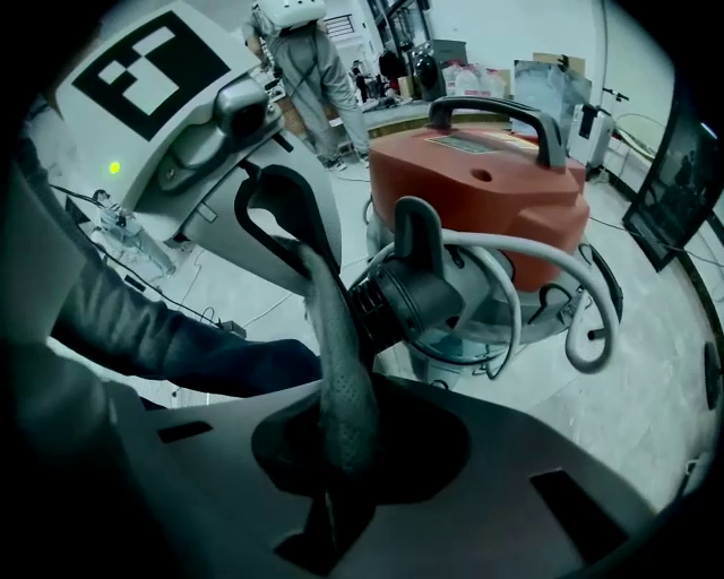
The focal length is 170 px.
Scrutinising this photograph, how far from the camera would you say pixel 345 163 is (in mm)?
1346

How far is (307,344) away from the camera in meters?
0.58

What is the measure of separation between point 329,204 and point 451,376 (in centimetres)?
39.8

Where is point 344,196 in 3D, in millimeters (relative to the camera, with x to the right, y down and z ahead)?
(-133, -625, 1027)

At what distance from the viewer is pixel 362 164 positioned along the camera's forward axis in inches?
48.48

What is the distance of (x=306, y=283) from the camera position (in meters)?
0.12

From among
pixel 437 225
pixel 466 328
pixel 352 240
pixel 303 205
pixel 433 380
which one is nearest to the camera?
pixel 437 225

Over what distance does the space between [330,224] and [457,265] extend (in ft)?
0.32

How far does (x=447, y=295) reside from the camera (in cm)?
10.7

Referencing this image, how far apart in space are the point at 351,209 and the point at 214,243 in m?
0.95

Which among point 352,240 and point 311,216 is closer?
point 311,216

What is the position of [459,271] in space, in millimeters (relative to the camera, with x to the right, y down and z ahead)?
(63, -13, 104)

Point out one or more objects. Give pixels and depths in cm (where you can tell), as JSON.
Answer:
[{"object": "pale hose", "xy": [578, 267]}, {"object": "inlet", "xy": [413, 297], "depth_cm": 10.6}]

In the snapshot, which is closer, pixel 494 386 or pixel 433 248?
pixel 433 248

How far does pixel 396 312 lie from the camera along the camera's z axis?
108mm

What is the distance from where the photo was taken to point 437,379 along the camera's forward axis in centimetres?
33.7

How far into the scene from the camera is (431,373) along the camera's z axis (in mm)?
343

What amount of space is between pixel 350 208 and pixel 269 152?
36.90 inches
